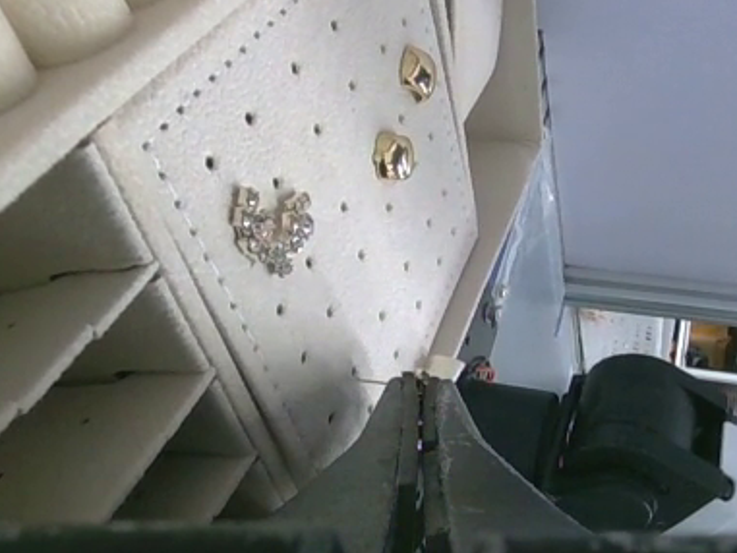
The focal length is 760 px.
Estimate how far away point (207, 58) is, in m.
0.105
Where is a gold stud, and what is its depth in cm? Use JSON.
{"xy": [414, 62], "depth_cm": 16.6}
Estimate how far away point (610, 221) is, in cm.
73.3
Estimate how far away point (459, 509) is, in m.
0.082
